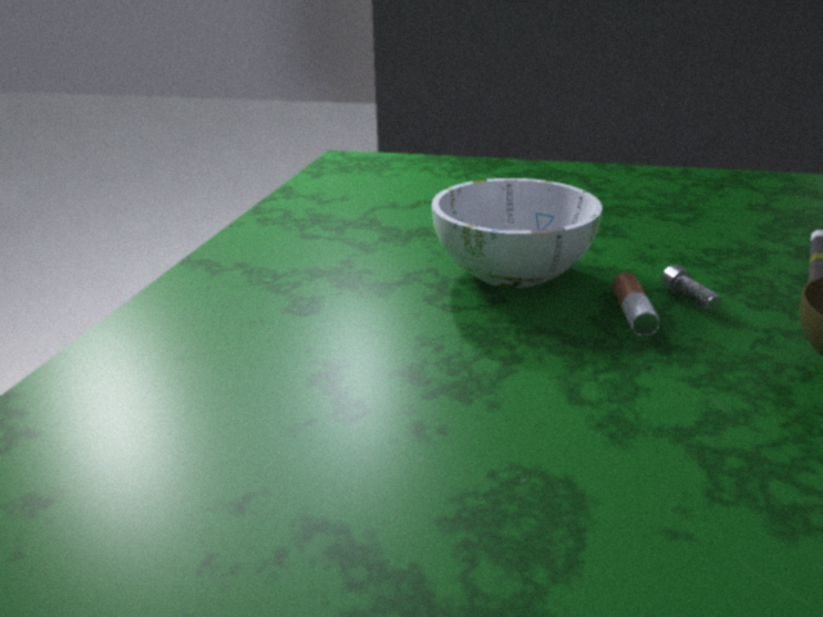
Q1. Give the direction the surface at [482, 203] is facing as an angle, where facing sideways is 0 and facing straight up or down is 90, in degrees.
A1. about 15°

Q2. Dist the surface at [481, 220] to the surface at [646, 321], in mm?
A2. about 143 mm

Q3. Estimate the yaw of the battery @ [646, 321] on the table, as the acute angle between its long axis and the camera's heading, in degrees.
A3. about 3°

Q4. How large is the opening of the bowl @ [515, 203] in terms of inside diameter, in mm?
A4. about 93 mm

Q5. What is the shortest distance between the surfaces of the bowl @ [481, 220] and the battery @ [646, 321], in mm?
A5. about 22 mm

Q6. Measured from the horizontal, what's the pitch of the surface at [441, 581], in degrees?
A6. about 0°

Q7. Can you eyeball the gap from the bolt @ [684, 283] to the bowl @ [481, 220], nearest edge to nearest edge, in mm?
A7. about 44 mm

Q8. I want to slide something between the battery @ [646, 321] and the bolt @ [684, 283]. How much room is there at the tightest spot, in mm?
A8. about 16 mm

